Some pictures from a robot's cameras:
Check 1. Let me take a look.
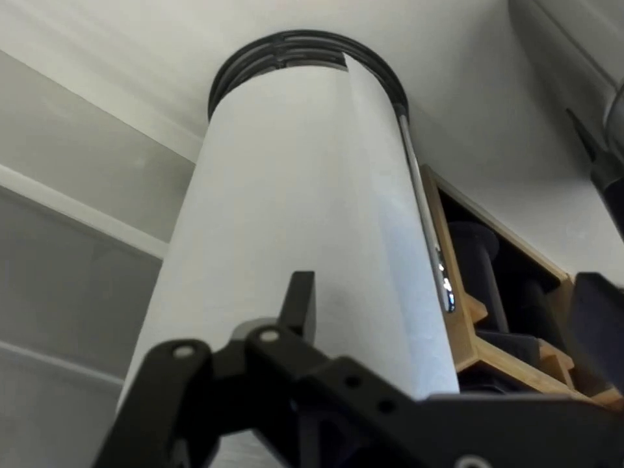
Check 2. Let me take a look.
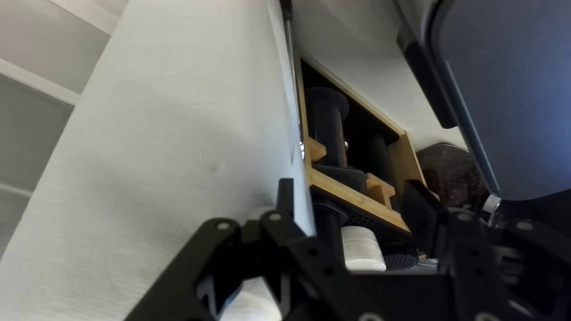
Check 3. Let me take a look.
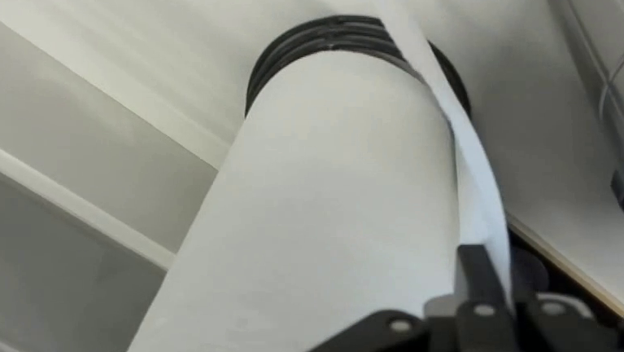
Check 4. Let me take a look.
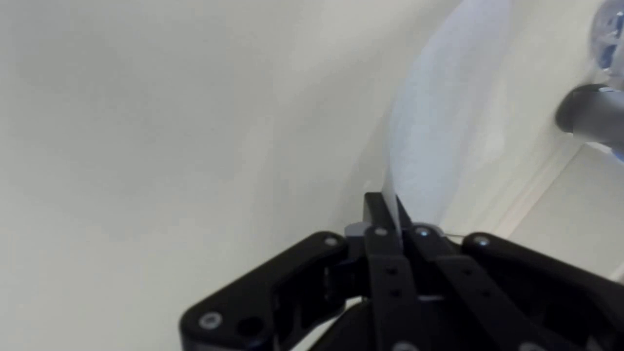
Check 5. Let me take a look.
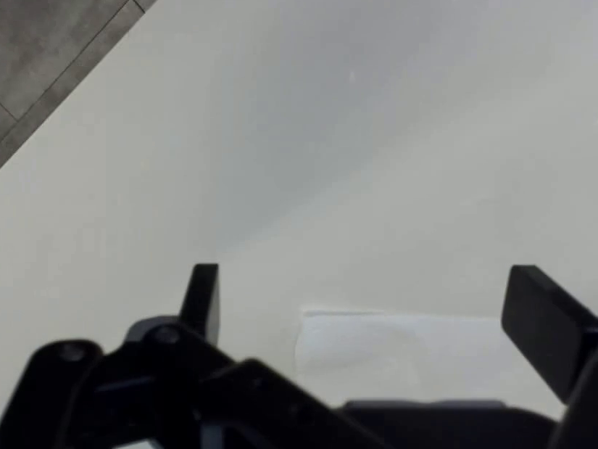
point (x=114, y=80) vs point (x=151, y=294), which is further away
Point (x=151, y=294).

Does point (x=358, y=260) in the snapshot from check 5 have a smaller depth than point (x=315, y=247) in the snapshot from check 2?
Nope.

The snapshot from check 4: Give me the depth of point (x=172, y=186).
25.1 centimeters.

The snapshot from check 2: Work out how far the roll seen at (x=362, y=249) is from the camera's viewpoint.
31.8 centimeters.

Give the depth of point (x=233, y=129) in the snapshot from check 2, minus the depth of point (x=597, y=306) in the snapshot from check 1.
3.4 centimeters.

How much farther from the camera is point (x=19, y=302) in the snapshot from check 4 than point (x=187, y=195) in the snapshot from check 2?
11.3 centimeters.

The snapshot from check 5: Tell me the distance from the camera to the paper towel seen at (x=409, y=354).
42.3 centimeters.

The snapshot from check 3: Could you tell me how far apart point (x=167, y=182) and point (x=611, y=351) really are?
38.9 centimeters.

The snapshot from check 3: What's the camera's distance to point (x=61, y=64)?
46.4 centimeters.

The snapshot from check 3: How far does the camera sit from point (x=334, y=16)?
40.8 centimeters.

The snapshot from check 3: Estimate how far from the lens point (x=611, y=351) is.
9.9 centimeters.

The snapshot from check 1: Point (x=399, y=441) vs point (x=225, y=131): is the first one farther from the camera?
Nope.

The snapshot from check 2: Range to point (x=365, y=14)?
36.8 centimeters.

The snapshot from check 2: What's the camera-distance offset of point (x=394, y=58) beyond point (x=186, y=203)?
26.3 centimeters.

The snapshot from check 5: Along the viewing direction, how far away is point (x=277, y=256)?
39.7 centimeters.

